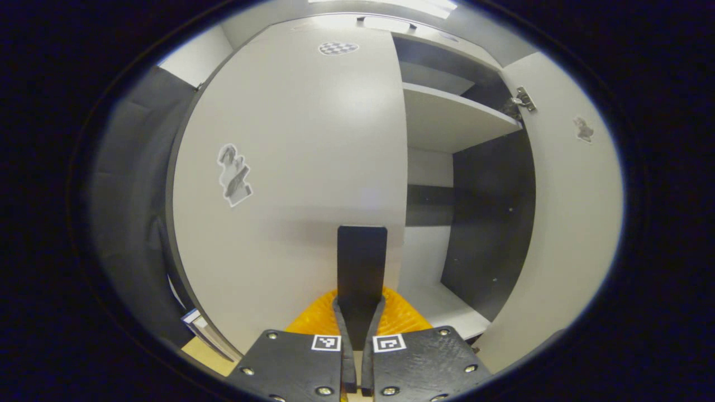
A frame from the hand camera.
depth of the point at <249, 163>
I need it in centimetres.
13.7 centimeters.
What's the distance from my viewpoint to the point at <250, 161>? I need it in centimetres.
13.7 centimeters.
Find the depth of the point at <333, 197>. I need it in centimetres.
14.6 centimeters.
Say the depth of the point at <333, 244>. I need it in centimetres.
14.8 centimeters.
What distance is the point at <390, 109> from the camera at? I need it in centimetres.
14.7 centimeters.
